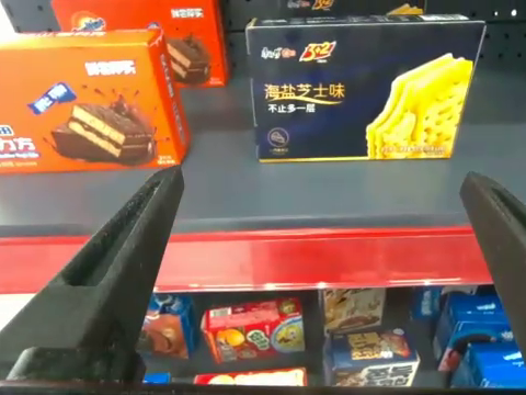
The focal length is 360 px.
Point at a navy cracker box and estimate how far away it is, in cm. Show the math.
Location: (366, 90)
Edge pixels: (251, 90), (469, 84)
Span in pixels = sqrt((469 - 251)**2 + (90 - 84)**2) = 218 px
True span ~ 15.8 cm
Distance from the camera = focal length * true span / span in pixels = 360 * 15.8 / 218 = 26.1 cm
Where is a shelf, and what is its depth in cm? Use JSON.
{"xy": [306, 192], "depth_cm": 26.6}
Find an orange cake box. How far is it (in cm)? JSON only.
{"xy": [64, 101], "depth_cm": 26.2}
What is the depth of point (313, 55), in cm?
24.4
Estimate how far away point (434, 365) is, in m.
0.569
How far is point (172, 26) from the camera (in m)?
0.398
